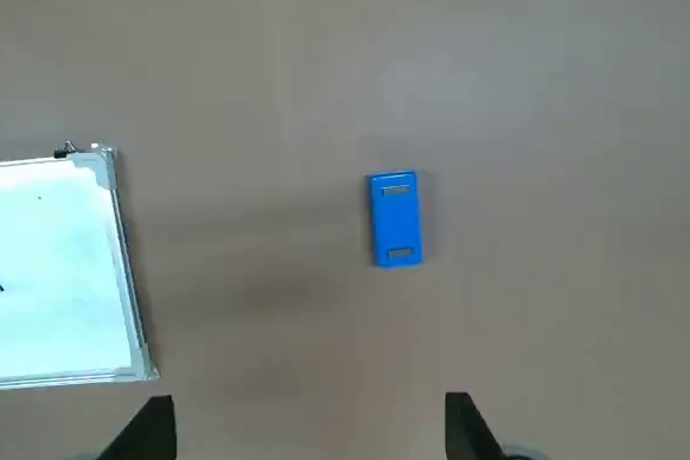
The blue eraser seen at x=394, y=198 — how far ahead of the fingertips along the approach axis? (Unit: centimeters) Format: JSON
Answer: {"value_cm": 36.8}
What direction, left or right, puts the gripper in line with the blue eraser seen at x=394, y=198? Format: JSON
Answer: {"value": "right"}
